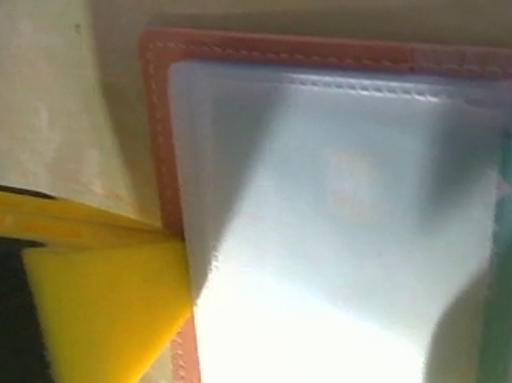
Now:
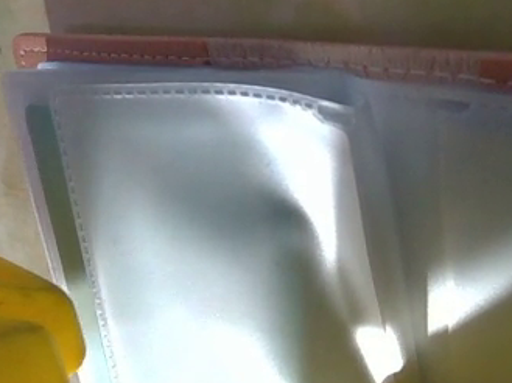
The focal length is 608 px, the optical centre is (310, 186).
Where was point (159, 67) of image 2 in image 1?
[336, 57]
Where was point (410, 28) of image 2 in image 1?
out of view
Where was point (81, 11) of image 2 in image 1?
out of view
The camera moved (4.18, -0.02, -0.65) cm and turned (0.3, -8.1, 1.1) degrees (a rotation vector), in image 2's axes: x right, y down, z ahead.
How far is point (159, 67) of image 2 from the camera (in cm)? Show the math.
In image 1: (336, 57)
Lens distortion: small
With the camera's turn undone = (336, 57) rotated by (-0.3, 8.1, -1.1) degrees = (421, 57)
Shift in x = 421 - 159 = 262 px
Pixels from centre = 421 - 310 = 111 px
Depth = (focal length * move right - pixels from centre * move ahead) / shift = (608 * 4.18 - 111 * (-0.65)) / 262 = (2541.44 - (-72.15)) / 262 = 2613.59 / 262 = 10.0 cm
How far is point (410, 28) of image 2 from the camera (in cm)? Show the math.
In image 1: out of view, so can't triangulate
Depth by eye ≈ 7.1 cm
